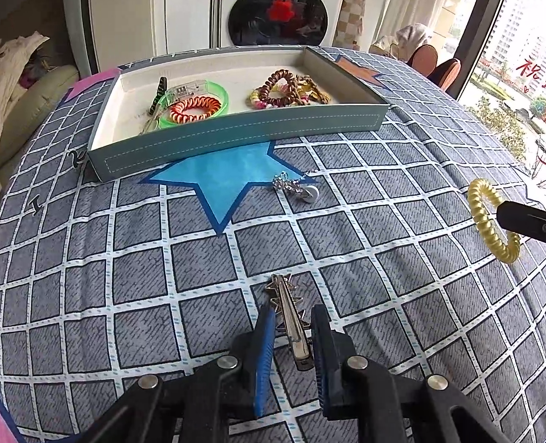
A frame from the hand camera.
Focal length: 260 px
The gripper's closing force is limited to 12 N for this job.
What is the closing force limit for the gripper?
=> The gripper's closing force is limited to 12 N.
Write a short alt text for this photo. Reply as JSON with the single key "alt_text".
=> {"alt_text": "Black gripper at a metal hair clip on a checked tablecloth, with a tray of colourful accessories behind"}
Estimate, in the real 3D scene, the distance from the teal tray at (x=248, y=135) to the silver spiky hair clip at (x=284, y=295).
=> 0.145 meters.
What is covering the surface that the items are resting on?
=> They are on a grey and white checked cloth with coloured star shapes.
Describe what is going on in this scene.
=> A black gripper reaches over a table covered with a patterned cloth, with a spiky metal hair clip at its fingertips. Behind it is an open tray holding colourful bands and beaded items, and a small silvery trinket lies in front of the tray. Another dark gripper at the right edge has a yellow coiled hair band by its tip.
